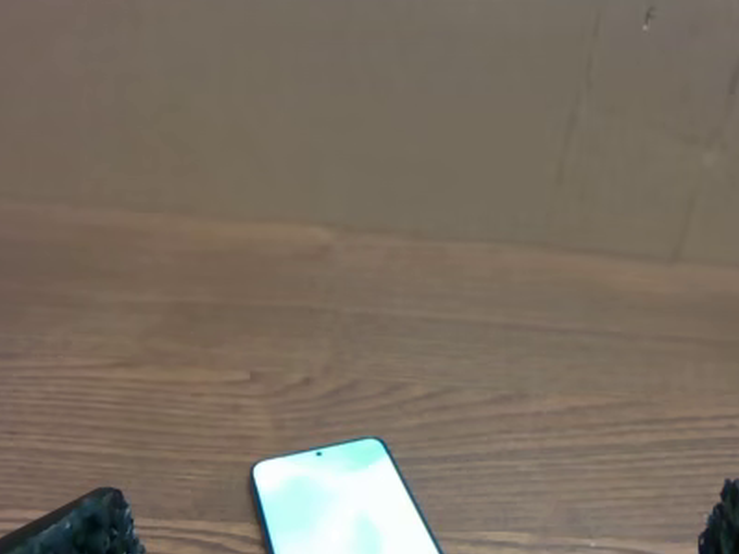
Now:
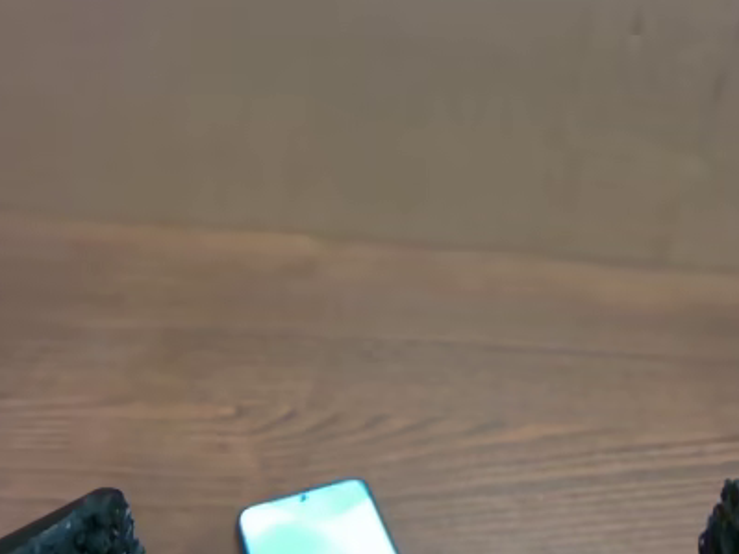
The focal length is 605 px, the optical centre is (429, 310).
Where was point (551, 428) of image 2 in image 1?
[575, 400]
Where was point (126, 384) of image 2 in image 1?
[139, 349]
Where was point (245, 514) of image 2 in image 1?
[258, 467]
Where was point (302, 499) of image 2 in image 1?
[318, 455]
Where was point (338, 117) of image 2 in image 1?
[356, 104]
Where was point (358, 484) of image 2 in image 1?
[376, 443]
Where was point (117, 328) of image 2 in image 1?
[131, 301]
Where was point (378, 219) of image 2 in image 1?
[395, 209]
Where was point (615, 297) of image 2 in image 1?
[636, 285]
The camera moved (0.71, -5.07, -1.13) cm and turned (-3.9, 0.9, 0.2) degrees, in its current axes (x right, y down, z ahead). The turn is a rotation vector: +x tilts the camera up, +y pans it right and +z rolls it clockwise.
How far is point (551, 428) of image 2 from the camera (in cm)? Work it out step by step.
Match in image 1: (575, 400)
Lens distortion: small
Corrected for the turn = (575, 400) rotated by (3.9, -0.9, -0.2) degrees = (564, 358)
Disparity in y = 358 − 428 = -70 px
Pixels from centre = 358 − 310 = 48 px
Depth = (focal length × move down − pixels from centre × move ahead) / disparity = (605 × (-5.07) − 48 × (-1.13)) / (-70) = (-3067.35 − (-54.24)) / (-70) = -3013.11 / (-70) = 43.0 cm
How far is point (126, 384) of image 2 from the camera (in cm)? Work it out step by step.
Match in image 1: (139, 349)
Lens distortion: small
Corrected for the turn = (139, 349) rotated by (3.9, -0.9, -0.2) degrees = (128, 309)
Disparity in y = 309 − 384 = -75 px
Pixels from centre = 309 − 310 = -1 px
Depth = (focal length × move down − pixels from centre × move ahead) / disparity = (605 × (-5.07) − (-1) × (-1.13)) / (-75) = (-3067.35 − 1.13) / (-75) = -3068.48 / (-75) = 40.9 cm
